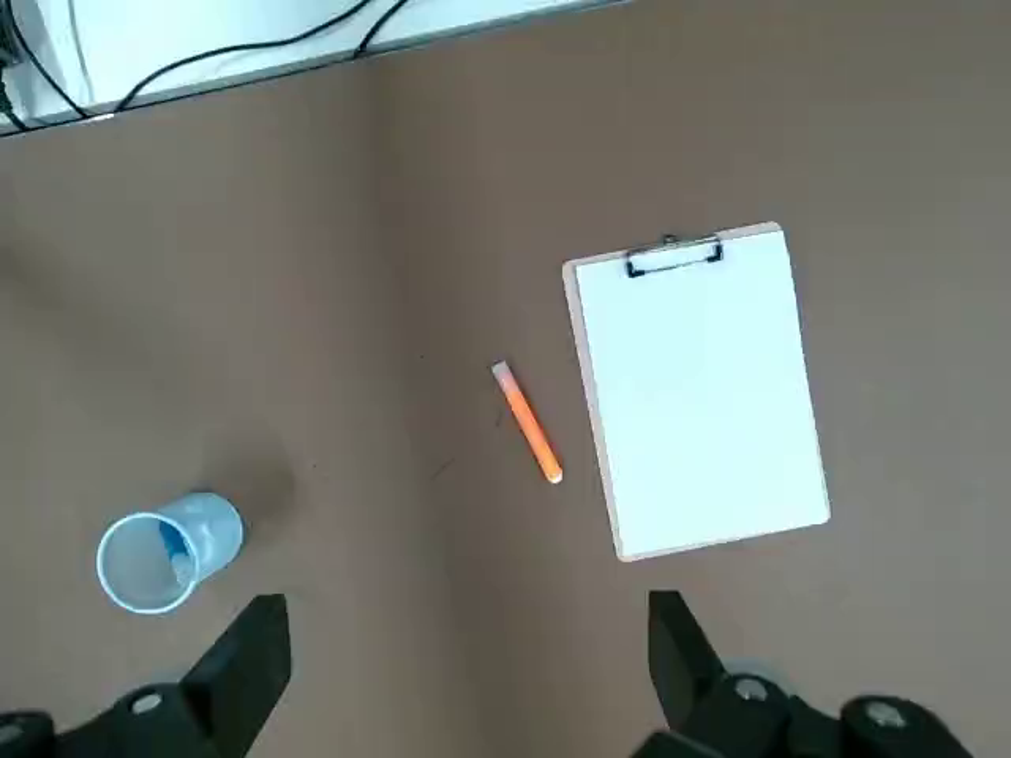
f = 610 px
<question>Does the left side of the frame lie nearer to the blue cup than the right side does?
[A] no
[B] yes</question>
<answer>[B] yes</answer>
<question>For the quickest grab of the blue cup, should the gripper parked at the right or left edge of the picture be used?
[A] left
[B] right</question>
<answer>[A] left</answer>
